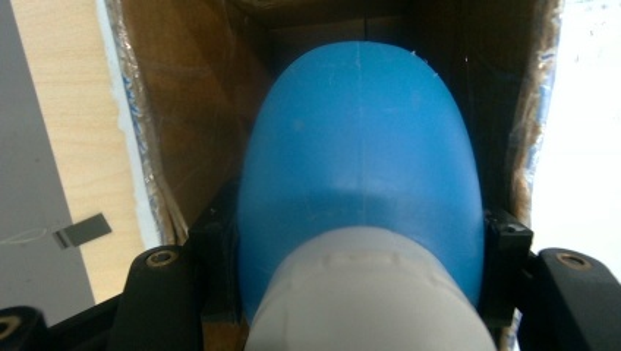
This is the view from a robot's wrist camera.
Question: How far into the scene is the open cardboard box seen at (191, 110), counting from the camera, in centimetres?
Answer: 10.8cm

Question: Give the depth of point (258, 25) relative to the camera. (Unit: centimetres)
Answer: 18.9cm

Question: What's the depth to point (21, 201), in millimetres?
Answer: 1031mm

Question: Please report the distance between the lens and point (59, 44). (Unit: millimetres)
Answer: 263mm

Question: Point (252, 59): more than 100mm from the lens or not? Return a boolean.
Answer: true

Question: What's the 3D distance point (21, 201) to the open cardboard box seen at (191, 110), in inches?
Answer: 51.1in

